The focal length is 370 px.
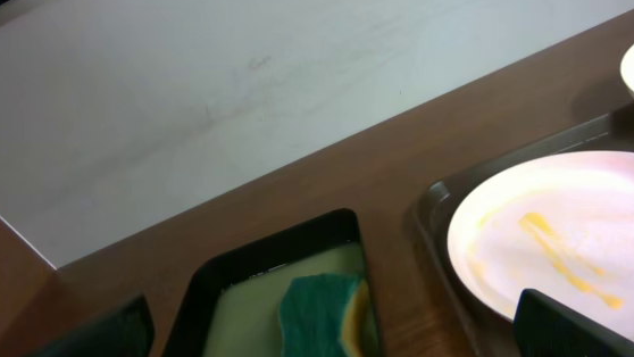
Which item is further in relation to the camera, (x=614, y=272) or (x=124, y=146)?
(x=124, y=146)

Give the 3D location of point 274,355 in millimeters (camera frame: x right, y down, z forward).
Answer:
(-35, 147, 308)

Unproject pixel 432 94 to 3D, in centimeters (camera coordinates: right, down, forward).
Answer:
(19.4, -14.0, 61.1)

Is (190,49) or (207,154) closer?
(190,49)

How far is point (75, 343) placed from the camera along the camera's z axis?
6.9cm

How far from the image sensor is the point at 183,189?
2.164ft

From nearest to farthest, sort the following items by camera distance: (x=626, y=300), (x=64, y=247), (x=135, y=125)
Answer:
(x=626, y=300), (x=135, y=125), (x=64, y=247)

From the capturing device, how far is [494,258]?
289 mm

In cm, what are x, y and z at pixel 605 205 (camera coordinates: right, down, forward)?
(23.2, 2.1, 28.2)

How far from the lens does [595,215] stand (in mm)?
278

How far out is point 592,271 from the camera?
0.799 ft

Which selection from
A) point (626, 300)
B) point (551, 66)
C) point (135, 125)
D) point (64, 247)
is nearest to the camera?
point (626, 300)

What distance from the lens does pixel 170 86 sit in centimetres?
58.1

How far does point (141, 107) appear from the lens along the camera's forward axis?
0.593m

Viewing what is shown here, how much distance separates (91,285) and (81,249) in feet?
0.498

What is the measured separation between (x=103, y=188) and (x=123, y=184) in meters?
0.034

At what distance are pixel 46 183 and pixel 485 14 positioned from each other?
2.525 ft

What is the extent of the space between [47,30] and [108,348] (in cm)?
62.2

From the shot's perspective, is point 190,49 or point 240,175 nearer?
point 190,49

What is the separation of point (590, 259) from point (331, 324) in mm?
192

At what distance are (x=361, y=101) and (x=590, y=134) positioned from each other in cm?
33.4

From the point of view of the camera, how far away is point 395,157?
504 mm

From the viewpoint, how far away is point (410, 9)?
1.804 ft
